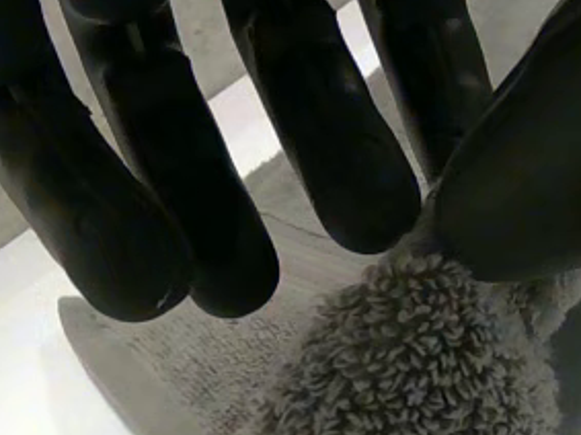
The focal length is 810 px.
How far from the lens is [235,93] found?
69.1 centimetres

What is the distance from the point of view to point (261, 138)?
21.94 inches

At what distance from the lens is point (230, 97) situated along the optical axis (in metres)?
0.683

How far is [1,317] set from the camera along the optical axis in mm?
525
